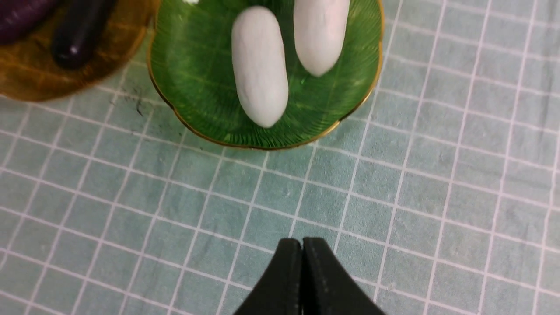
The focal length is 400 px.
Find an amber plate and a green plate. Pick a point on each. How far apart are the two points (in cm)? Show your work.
Amber plate: at (36, 81), depth ≈ 47.3 cm
Green plate: at (189, 56), depth ≈ 46.0 cm
Gap across the image ≈ 18.7 cm
Depth gap = 47.3 − 46.0 = 1.3 cm
Total distance = √(gap across the image² + depth gap²) = √(18.7² + 1.3²) = 18.7 cm
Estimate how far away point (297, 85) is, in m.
0.448
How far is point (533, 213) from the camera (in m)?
0.396
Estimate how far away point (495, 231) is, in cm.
39.5
